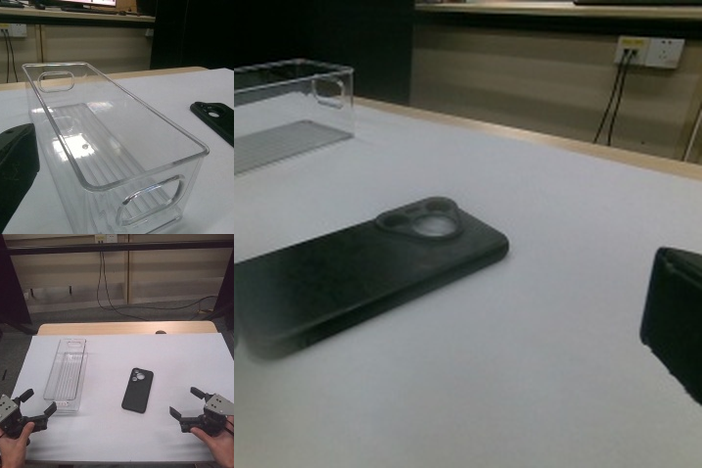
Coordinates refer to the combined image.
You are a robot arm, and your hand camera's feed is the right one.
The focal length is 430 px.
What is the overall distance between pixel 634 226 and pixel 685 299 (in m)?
0.25

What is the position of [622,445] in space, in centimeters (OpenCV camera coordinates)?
(5.7, 8.0, 17.0)

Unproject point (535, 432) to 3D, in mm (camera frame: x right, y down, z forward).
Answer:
(25, 77, 171)

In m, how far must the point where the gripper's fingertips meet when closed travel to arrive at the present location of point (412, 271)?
0.12

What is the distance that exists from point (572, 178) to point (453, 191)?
4.24 inches

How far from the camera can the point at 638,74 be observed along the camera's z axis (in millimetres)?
1417

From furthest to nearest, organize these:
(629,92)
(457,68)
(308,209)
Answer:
(457,68) > (629,92) > (308,209)

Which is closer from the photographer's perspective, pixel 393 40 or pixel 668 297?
pixel 668 297

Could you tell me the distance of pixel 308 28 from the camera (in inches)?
40.07

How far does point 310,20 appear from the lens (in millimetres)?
1012

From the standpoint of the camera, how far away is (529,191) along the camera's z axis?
14.07 inches

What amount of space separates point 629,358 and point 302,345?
0.15 meters

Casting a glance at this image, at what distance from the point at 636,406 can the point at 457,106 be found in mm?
1691

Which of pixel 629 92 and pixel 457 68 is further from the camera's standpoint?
pixel 457 68

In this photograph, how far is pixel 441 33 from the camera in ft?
5.44

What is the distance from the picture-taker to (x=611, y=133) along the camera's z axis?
5.038ft

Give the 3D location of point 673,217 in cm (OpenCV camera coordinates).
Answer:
(14.6, -1.2, 33.2)

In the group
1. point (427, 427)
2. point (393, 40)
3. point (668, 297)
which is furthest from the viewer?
point (393, 40)

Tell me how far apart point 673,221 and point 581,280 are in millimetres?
110

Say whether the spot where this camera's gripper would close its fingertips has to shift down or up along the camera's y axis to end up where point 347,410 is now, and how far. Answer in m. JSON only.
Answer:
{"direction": "down", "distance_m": 0.066}

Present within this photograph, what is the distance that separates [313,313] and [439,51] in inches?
66.15

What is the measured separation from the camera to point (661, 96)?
1.42 metres

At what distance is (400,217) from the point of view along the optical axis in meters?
0.28

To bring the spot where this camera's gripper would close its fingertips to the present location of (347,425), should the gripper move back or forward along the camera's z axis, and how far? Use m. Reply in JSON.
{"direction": "forward", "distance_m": 0.050}

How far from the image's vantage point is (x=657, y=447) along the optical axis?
17.2 centimetres

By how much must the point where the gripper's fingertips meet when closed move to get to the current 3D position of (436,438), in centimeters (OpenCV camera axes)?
(-0.3, 7.2, 5.1)

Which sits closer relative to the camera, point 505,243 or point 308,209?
point 505,243
